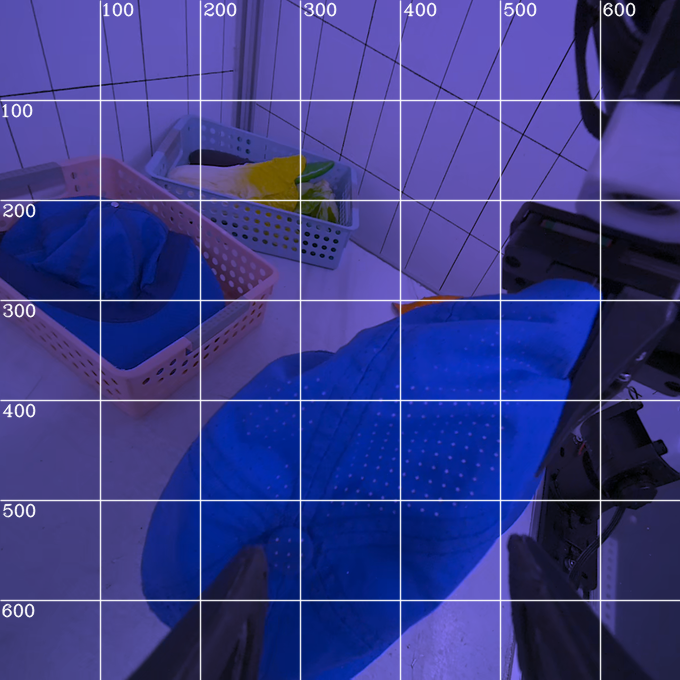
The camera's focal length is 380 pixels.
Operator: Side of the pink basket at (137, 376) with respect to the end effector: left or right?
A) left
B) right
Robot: A
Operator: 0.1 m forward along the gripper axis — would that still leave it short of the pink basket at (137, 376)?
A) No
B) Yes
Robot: B
